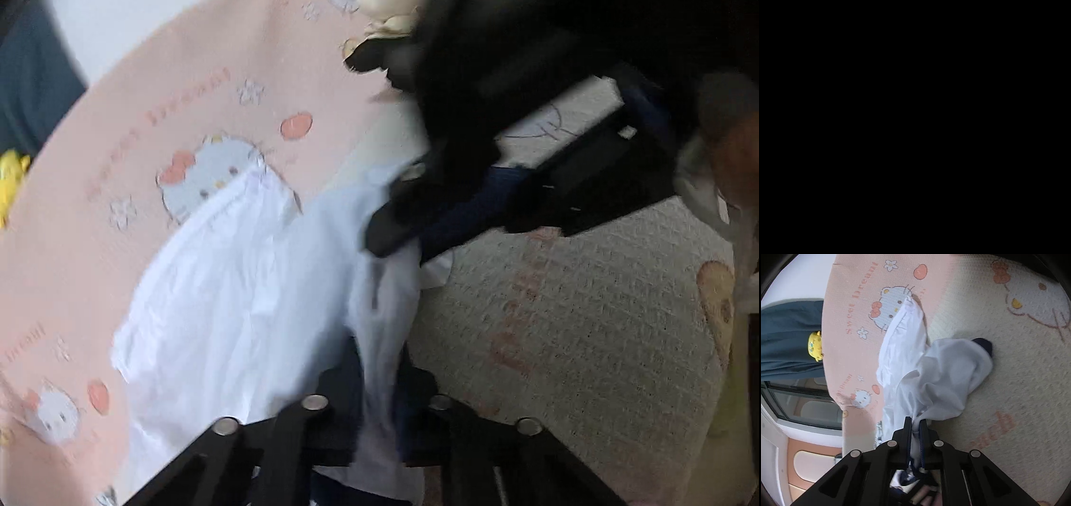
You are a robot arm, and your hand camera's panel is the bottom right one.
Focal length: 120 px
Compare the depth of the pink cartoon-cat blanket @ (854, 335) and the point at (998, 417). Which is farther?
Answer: the pink cartoon-cat blanket @ (854, 335)
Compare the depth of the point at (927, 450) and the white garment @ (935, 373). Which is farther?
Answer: the white garment @ (935, 373)
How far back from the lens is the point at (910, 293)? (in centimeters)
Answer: ~30.6 centimeters
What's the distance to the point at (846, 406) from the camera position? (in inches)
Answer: ~28.6 inches
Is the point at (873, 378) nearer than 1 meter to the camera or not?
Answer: yes
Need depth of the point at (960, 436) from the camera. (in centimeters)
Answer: ~13.1 centimeters
